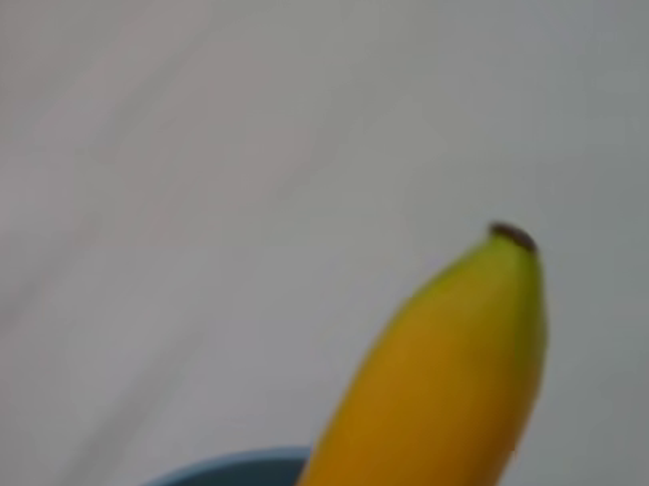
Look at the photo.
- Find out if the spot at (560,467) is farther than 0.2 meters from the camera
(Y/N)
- Y
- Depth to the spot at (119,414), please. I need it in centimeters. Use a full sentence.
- The camera is separated from the spot at (119,414) by 34.4 centimeters.
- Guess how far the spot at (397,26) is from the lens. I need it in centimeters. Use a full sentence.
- In this image, the depth of the spot at (397,26) is roughly 43.4 centimeters.
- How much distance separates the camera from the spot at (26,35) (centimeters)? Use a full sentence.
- Looking through the camera, the spot at (26,35) is about 49.8 centimeters away.
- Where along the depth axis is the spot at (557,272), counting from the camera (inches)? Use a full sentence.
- The estimated depth of the spot at (557,272) from the camera is 13.3 inches.
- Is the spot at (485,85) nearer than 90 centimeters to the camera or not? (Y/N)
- Y
